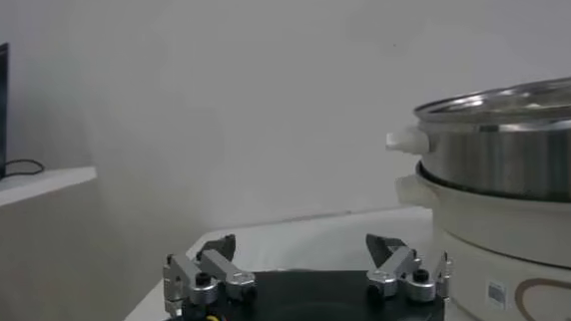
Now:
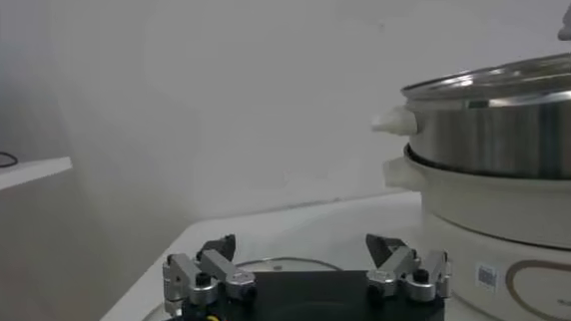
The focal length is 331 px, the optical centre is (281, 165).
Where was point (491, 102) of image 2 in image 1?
[501, 127]
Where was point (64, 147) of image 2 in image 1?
[85, 154]
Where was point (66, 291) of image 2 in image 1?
[81, 295]
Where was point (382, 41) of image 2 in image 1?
[396, 59]
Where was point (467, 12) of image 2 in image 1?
[479, 33]
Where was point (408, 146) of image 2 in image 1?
[420, 164]
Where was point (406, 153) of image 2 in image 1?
[418, 170]
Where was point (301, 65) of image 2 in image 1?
[316, 81]
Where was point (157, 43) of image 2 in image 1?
[178, 57]
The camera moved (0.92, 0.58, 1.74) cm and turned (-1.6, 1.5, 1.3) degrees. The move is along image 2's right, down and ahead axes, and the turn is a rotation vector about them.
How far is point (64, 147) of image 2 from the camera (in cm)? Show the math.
Same point in image 1: (85, 154)
Lens distortion: small
Without the rotation = (85, 154) rotated by (1.6, -1.5, -1.3) degrees = (73, 149)
Parallax in x = 73 - 64 = 9 px, too small to triangulate
Depth: about 73.3 cm
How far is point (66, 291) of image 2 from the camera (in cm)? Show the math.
Same point in image 1: (81, 295)
Lens distortion: small
Without the rotation = (81, 295) rotated by (1.6, -1.5, -1.3) degrees = (74, 291)
Parallax in x = 74 - 66 = 8 px, too small to triangulate
Depth: about 83.7 cm
